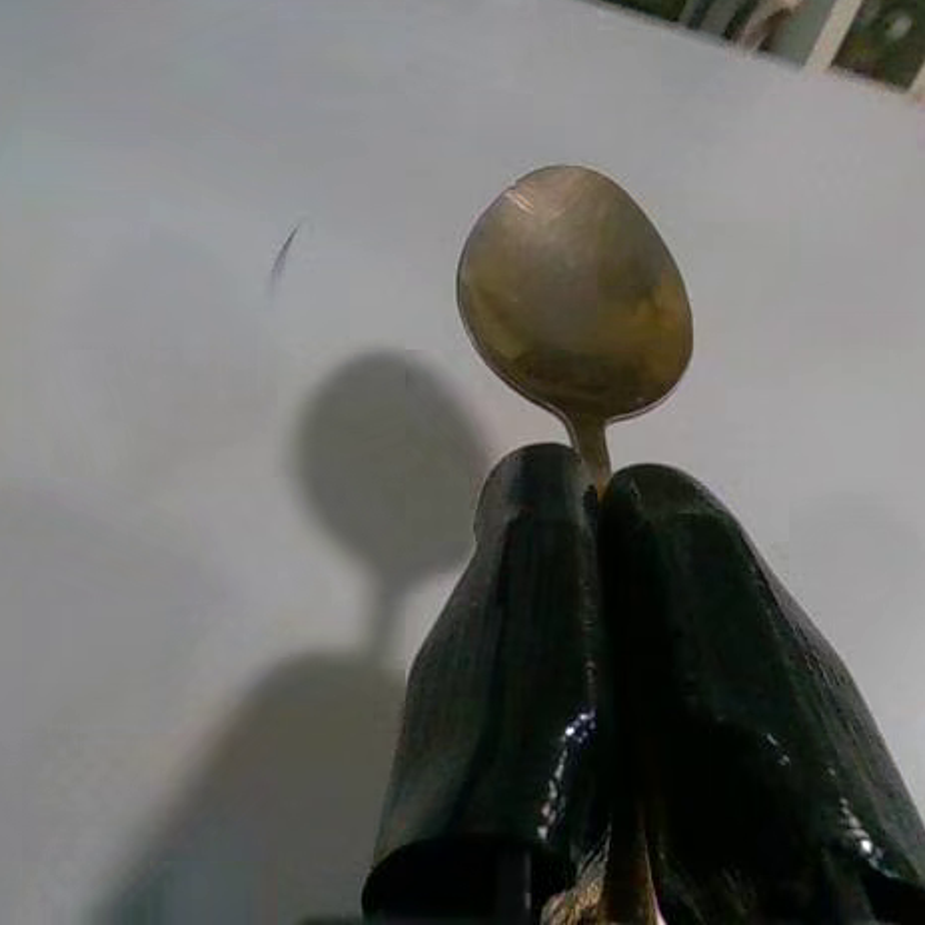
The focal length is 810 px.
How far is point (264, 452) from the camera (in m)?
0.141
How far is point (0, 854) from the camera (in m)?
0.087
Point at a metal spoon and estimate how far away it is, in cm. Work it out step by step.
Location: (574, 294)
Endpoints: (490, 206), (666, 397)
Span in pixels = √((666 − 490)² + (397 − 206)²) = 260 px
Actual span ≈ 4.3 cm
Distance from the camera = focal length × actual span ÷ span in pixels = 810 × 4.3 ÷ 260 = 13.4 cm
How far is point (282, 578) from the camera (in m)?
0.123
